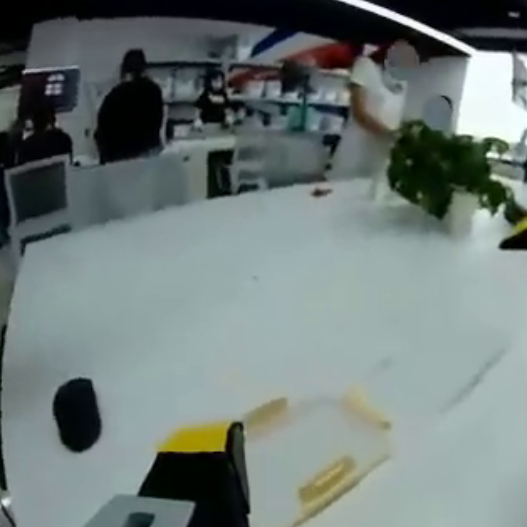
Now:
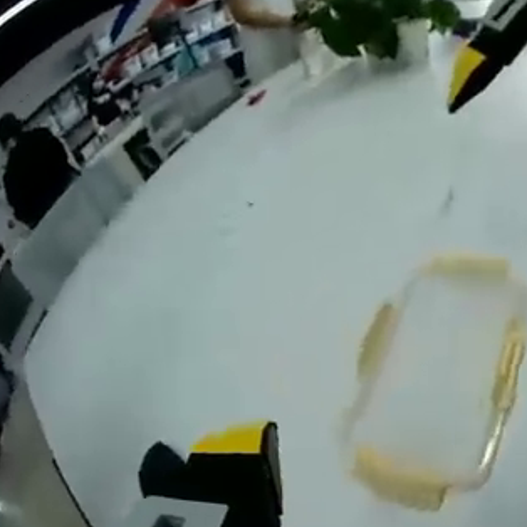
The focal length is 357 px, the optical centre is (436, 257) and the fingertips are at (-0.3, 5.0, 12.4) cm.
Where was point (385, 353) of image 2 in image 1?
[266, 433]
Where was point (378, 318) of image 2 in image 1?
[271, 403]
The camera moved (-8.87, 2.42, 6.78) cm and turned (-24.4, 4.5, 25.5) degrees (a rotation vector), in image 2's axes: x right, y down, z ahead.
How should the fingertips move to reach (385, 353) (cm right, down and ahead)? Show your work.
Same point in image 1: (266, 433)
Lens distortion: too large to triangulate
Estimated depth ~ 27.3 cm
Right of the camera ~ -4.1 cm
Down from the camera ~ 7.5 cm
Offset = (right, down, depth) - fingertips = (-4.1, 7.5, 27.3) - (-0.3, 5.0, 12.4) = (-3.8, 2.5, 14.9) cm
If I closed now, would that point be between the fingertips? no
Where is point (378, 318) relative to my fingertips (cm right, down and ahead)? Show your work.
Same point in image 1: (271, 403)
Lens distortion: too large to triangulate
Estimated depth ~ 25.7 cm
Right of the camera = (x - centre x) * depth / focal length = (378 - 436) * 25.7 / 357 = -4.2 cm
Down from the camera = (y - centre y) * depth / focal length = (318 - 257) * 25.7 / 357 = 4.4 cm
Offset = (right, down, depth) - fingertips = (-4.2, 4.4, 25.7) - (-0.3, 5.0, 12.4) = (-3.9, -0.6, 13.3) cm
If I closed now, would that point be between the fingertips? no
